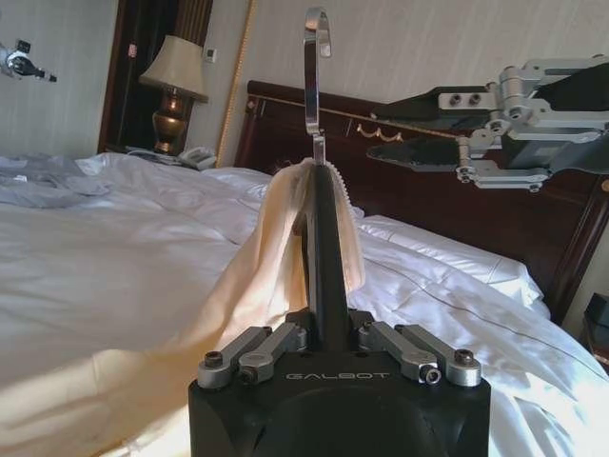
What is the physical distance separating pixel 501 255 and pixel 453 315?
37.41 inches

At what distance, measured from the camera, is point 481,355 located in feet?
2.199

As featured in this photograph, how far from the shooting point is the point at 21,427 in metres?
0.312

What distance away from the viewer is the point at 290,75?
2.211 m

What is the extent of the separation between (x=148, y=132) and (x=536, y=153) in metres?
3.673

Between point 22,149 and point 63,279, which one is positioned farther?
point 22,149

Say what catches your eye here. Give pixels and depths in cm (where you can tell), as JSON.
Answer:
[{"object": "clothes", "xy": [261, 266]}, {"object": "dark headboard", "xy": [429, 210], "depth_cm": 175.3}, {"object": "hanger", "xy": [311, 86]}]

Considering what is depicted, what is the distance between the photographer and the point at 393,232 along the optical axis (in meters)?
1.432

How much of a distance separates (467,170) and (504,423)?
0.443 meters

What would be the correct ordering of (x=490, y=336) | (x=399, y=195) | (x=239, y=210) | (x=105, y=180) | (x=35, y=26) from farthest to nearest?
(x=35, y=26) > (x=399, y=195) > (x=105, y=180) > (x=239, y=210) > (x=490, y=336)

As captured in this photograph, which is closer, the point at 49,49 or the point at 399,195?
the point at 399,195

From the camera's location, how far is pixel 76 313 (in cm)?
51.3

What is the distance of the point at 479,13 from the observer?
1662 mm

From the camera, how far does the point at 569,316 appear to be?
1.471m

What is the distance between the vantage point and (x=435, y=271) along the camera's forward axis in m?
1.009

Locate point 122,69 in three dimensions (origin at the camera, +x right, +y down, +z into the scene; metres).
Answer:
(-1.601, -1.426, 3.228)

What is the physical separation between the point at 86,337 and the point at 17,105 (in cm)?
325.5

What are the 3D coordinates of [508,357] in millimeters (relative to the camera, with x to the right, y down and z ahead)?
(359, 221, 662)
